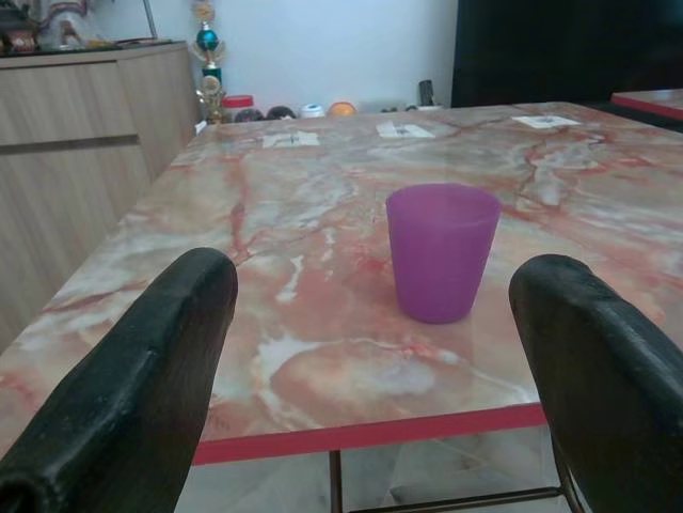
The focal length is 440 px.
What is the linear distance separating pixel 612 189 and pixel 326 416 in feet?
1.502

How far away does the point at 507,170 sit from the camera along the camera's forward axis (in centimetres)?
59.2

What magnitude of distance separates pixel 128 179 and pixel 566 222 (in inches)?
36.68

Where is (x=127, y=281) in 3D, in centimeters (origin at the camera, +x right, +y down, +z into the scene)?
(-18.8, 2.1, 37.4)

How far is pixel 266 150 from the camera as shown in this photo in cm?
75.5

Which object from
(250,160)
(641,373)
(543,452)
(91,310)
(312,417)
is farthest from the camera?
(543,452)

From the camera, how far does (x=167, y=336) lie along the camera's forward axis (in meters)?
0.068

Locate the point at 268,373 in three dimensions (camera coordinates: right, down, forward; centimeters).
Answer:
(-4.6, 7.1, 26.4)

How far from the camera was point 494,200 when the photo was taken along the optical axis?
0.275 metres

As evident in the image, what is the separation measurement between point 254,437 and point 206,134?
2.578 feet

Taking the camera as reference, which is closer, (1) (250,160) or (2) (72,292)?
(2) (72,292)

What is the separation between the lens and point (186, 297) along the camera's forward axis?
0.256ft

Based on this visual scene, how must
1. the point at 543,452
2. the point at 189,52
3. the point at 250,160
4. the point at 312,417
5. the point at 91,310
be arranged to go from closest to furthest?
the point at 312,417
the point at 91,310
the point at 250,160
the point at 543,452
the point at 189,52

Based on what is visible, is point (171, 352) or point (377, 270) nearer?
point (171, 352)

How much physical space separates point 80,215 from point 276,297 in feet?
3.027

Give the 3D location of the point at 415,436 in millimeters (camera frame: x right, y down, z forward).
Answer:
(38, 96, 233)

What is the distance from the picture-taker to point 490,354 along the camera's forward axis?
10.61 inches

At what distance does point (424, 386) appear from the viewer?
0.815 feet

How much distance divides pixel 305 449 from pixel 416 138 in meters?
0.643

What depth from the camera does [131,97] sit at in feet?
3.046

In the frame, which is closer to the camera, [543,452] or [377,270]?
[377,270]

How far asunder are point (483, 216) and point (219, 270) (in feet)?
0.705

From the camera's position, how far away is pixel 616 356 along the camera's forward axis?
2.62 inches
